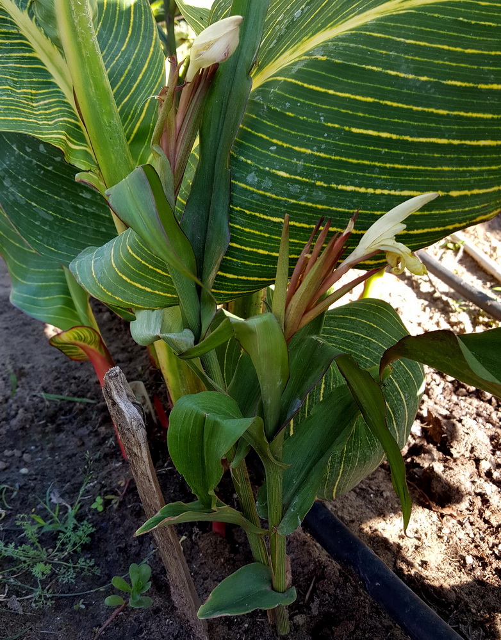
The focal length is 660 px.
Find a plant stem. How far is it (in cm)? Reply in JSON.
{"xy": [277, 540], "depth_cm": 40.6}
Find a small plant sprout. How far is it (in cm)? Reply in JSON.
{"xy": [132, 588], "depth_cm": 47.0}
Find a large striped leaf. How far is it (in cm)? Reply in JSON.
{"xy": [398, 389], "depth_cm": 46.9}
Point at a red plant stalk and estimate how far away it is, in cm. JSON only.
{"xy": [100, 372], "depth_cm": 58.5}
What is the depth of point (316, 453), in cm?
39.1
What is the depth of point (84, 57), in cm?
39.3
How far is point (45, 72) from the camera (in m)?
0.44
